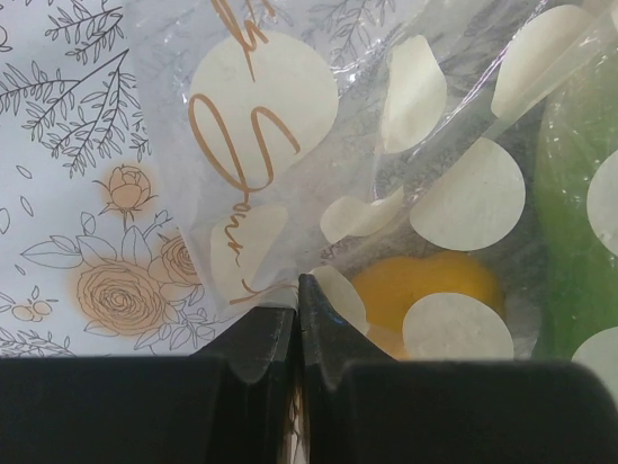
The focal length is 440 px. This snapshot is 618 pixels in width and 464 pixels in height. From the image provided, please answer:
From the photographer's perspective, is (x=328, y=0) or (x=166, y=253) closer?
(x=328, y=0)

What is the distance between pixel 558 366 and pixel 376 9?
0.447 ft

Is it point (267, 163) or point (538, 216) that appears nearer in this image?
point (538, 216)

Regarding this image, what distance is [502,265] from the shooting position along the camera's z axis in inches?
5.28

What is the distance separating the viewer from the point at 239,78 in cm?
15.2

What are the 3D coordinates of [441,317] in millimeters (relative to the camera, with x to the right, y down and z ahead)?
(38, 24, 128)

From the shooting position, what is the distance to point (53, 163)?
0.165 metres

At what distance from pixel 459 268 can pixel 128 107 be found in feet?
0.408

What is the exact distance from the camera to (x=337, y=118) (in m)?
0.157

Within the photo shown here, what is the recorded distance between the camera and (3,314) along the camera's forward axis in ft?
0.659

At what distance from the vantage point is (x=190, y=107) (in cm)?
15.7

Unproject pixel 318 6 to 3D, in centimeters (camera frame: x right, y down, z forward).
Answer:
(0.3, -7.3, 14.1)

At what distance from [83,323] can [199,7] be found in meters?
0.150

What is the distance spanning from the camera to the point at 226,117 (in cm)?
15.8

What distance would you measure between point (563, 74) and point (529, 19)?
2.3 cm

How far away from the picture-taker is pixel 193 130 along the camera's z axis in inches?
6.33

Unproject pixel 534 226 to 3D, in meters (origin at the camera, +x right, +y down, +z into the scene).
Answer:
(0.067, -0.002, 0.131)

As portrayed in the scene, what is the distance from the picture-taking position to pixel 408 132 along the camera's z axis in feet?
0.494

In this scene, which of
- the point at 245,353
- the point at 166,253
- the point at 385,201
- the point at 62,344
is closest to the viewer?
the point at 245,353

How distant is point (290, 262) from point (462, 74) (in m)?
0.092

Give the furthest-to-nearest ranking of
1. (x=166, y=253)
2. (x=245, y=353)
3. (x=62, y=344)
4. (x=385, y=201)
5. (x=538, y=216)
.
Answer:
(x=62, y=344) → (x=166, y=253) → (x=385, y=201) → (x=538, y=216) → (x=245, y=353)

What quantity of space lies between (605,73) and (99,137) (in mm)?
166

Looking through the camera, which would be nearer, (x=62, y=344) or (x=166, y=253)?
(x=166, y=253)
